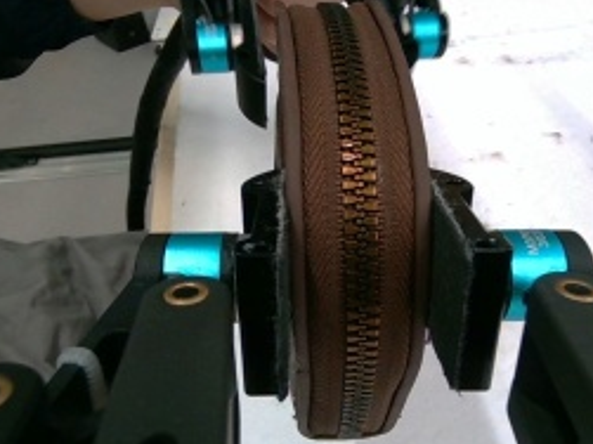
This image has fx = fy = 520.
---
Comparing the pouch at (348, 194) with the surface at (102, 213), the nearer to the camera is the pouch at (348, 194).
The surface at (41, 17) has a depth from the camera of 31.7 cm.
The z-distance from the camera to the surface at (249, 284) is 7.9 cm.
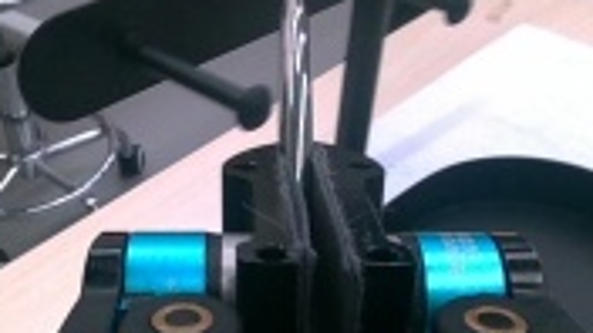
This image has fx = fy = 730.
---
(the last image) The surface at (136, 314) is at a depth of 7.3 cm.
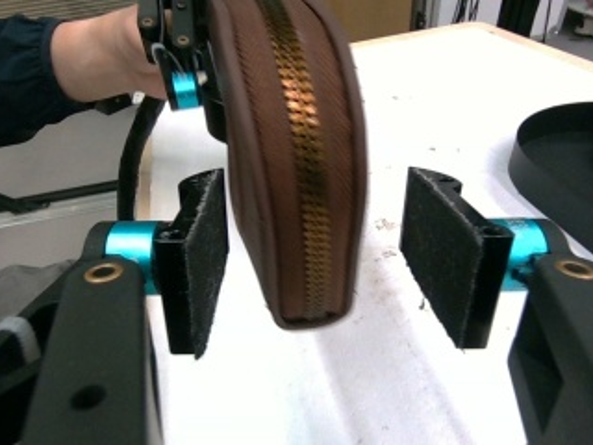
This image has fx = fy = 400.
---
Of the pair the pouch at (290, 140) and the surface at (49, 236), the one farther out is the surface at (49, 236).
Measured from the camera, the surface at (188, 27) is 18.8 cm away.
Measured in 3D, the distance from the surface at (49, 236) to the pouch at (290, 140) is 166.0 cm.
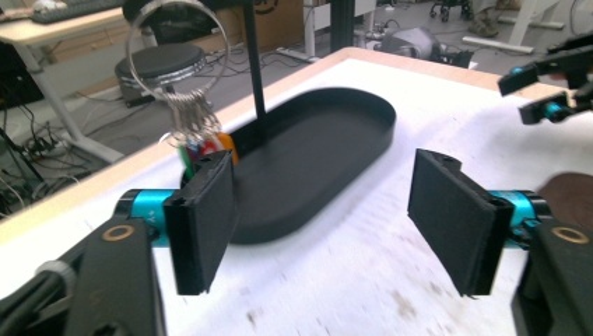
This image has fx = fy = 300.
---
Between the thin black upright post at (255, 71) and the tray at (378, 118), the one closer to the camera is the thin black upright post.
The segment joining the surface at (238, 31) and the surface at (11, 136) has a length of 176.1 cm.
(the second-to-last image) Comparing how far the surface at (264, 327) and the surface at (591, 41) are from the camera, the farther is the surface at (591, 41).
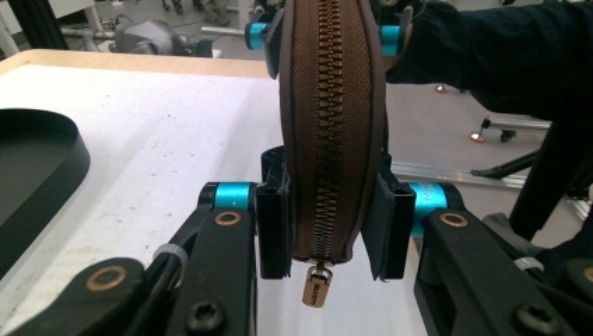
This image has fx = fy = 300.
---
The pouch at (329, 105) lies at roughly 7.9 cm from the camera.
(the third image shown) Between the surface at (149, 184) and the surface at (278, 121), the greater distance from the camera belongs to the surface at (149, 184).
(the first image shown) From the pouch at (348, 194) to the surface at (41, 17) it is 30.5 cm.
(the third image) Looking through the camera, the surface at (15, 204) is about 157.8 cm away.
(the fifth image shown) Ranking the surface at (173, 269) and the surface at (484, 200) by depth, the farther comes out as the surface at (484, 200).
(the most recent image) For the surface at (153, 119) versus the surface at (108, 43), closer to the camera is the surface at (153, 119).
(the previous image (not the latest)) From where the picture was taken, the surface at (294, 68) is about 223.3 cm away.
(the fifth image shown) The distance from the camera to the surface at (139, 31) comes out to 166.0 cm.
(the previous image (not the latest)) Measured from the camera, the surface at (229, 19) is 254.5 cm away.
